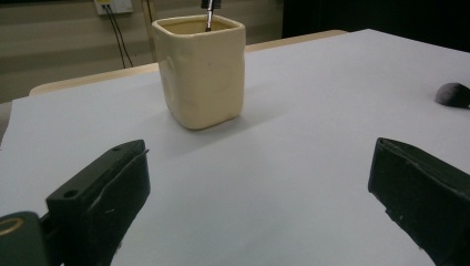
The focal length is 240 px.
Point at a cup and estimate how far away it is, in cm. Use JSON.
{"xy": [202, 72], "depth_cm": 23.8}
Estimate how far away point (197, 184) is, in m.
0.22
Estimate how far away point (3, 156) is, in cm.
25.1
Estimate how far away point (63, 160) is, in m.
0.25
